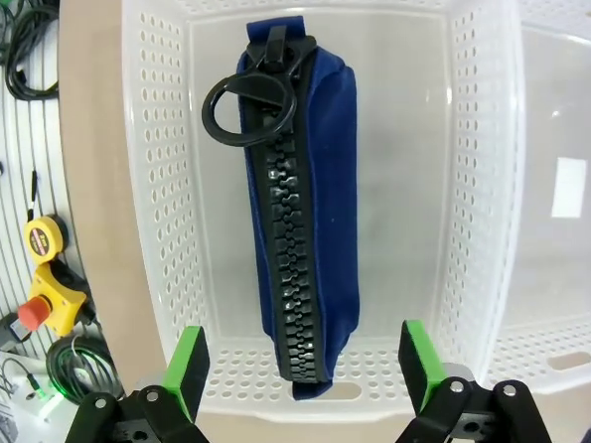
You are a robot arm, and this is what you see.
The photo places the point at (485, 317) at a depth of 0.205 m.
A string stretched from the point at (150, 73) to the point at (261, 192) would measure 0.105 m.
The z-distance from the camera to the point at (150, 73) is 0.189 m.
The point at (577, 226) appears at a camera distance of 0.250 m.
